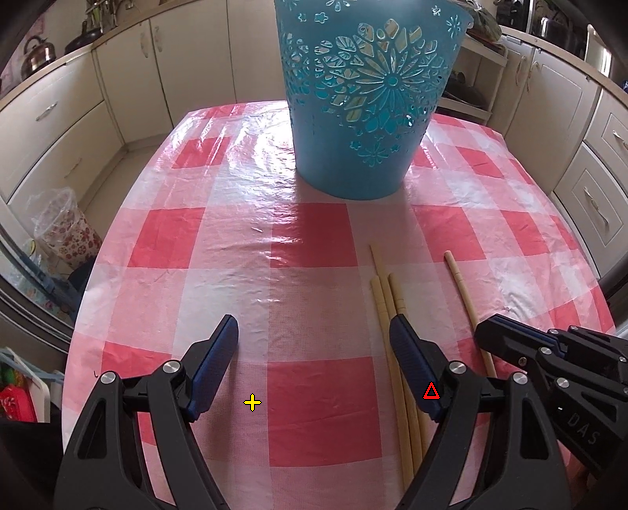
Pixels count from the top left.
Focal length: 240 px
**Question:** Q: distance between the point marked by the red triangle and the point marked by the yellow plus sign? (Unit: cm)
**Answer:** About 8.3 cm.

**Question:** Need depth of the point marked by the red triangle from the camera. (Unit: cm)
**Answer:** 6.5 cm, roughly.

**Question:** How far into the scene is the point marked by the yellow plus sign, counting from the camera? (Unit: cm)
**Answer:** Maybe 10.0 cm.

